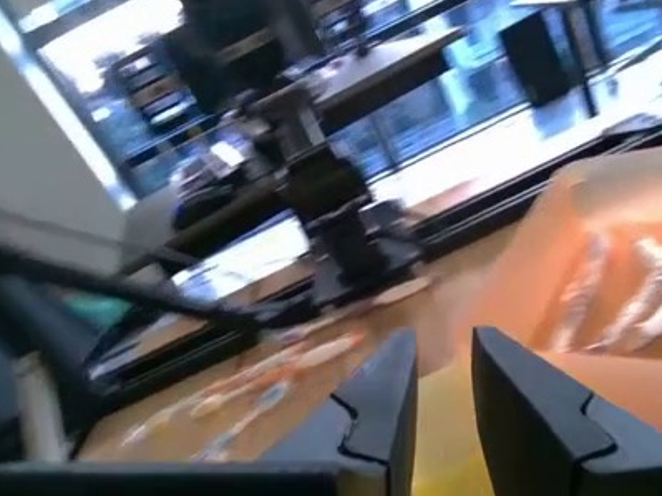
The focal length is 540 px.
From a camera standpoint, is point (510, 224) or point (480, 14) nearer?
point (510, 224)

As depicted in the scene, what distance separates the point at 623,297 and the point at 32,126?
11.568 ft

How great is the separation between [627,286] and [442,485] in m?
0.210

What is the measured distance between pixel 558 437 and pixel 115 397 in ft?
2.184

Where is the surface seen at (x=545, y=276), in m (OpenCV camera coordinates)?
(0.181, 0.024, 0.434)

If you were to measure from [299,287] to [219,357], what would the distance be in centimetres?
12.0

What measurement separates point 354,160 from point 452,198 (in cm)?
17.4

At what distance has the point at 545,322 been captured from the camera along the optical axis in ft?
1.341

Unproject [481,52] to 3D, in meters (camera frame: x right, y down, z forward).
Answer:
(0.962, -1.244, 3.310)

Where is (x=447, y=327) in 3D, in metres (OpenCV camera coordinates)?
(0.106, 0.072, 0.474)

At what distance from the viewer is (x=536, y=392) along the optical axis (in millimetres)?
72

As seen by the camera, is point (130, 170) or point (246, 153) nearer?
point (246, 153)

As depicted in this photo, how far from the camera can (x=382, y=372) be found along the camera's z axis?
3.18 inches

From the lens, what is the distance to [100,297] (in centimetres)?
60.1

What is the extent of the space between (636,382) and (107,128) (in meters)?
3.671

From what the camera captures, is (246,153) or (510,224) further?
(246,153)

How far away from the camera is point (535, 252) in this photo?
0.433 m

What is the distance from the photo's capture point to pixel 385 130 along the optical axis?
348.0 cm

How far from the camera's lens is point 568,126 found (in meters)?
2.883

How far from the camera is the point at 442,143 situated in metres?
3.492

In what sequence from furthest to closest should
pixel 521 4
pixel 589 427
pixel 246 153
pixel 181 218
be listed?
pixel 521 4
pixel 246 153
pixel 181 218
pixel 589 427

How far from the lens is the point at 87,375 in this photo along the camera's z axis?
2.161 ft

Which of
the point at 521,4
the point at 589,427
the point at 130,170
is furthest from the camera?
the point at 130,170
